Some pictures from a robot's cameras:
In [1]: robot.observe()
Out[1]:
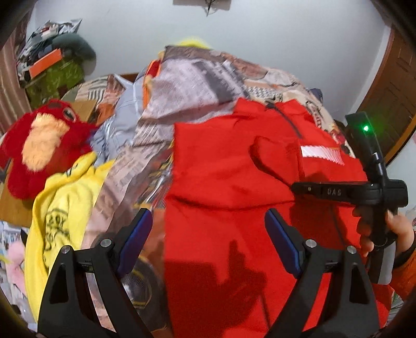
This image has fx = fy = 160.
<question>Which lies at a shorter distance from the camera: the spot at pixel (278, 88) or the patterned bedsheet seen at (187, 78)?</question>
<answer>the patterned bedsheet seen at (187, 78)</answer>
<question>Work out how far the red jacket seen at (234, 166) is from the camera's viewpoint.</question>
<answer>284 mm</answer>
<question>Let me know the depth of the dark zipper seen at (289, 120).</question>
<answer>357 mm</answer>
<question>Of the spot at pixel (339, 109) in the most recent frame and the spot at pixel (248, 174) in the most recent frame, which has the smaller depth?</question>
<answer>the spot at pixel (248, 174) in the most recent frame</answer>
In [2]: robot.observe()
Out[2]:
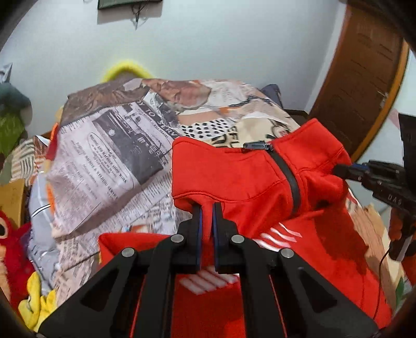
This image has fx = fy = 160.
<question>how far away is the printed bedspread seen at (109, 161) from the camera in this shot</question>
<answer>230 mm</answer>
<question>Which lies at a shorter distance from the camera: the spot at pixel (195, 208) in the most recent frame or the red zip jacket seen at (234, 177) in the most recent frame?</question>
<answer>the spot at pixel (195, 208) in the most recent frame</answer>
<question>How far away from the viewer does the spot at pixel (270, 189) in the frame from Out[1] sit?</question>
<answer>247 mm</answer>
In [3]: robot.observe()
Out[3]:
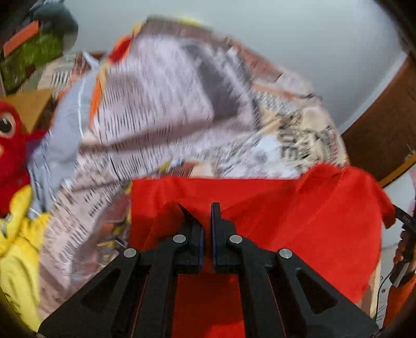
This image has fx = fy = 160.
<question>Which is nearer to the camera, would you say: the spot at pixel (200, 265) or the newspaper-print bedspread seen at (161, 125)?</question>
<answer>the spot at pixel (200, 265)</answer>
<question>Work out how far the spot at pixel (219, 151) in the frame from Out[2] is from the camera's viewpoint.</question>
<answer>167 mm</answer>
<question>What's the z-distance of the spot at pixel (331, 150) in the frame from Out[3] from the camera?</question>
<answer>317 mm</answer>
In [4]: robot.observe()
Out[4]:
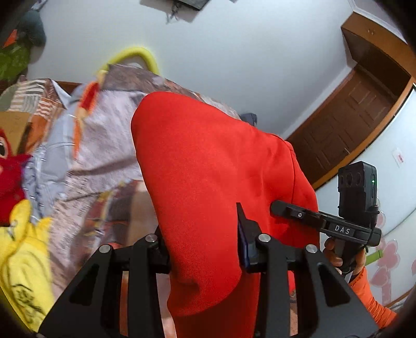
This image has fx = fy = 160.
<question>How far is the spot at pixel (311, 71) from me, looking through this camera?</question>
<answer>1294 mm</answer>
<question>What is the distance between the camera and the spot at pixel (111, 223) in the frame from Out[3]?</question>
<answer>174 mm</answer>
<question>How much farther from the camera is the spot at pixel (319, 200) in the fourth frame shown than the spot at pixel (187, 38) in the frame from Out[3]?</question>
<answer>913 mm</answer>
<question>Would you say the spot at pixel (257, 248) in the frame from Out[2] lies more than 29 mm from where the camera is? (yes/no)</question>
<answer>yes</answer>
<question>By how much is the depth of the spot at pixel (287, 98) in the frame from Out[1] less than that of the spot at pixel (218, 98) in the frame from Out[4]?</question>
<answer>969 mm</answer>
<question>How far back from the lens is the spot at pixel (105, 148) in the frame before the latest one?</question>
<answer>184 mm</answer>
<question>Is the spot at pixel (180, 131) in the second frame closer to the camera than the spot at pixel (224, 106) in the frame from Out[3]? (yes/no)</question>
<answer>no</answer>
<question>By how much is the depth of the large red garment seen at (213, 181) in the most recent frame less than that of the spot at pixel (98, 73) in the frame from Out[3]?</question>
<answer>80 mm</answer>
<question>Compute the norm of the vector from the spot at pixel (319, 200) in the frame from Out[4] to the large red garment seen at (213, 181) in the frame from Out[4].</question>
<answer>1453 mm</answer>
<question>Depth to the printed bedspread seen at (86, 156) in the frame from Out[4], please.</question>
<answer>262 mm</answer>
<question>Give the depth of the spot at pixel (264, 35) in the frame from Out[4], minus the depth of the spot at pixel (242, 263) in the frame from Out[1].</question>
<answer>754 mm</answer>
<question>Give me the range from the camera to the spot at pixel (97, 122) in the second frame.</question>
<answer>241 mm</answer>
